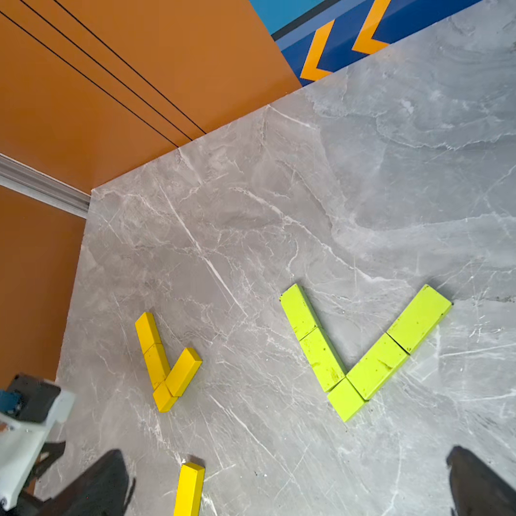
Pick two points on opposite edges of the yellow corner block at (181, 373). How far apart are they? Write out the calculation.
True size ≈ 6.9 cm
Opposite edges: (170, 392), (195, 351)
Size in the image = √((195 − 170)² + (392 − 351)²) = 48 px
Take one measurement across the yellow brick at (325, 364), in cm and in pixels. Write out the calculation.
True size ≈ 6.0 cm
Opposite edges: (308, 333), (336, 383)
Size in the image = √((336 − 308)² + (383 − 333)²) = 57 px
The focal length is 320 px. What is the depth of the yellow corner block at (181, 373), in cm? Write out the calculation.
Depth = focal length × true size / size in the image = 320 × 6.9 / 48 = 46.0 cm
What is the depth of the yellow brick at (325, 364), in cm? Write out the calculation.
Depth = focal length × true size / size in the image = 320 × 6.0 / 57 = 33.7 cm
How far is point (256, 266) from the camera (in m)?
0.465
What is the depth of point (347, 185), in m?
0.416
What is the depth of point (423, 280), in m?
0.338
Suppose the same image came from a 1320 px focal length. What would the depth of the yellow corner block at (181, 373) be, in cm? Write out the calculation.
Depth = focal length × true size / size in the image = 1320 × 6.9 / 48 = 189.8 cm
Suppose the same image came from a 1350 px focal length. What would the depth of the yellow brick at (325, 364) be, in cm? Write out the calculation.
Depth = focal length × true size / size in the image = 1350 × 6.0 / 57 = 142.1 cm
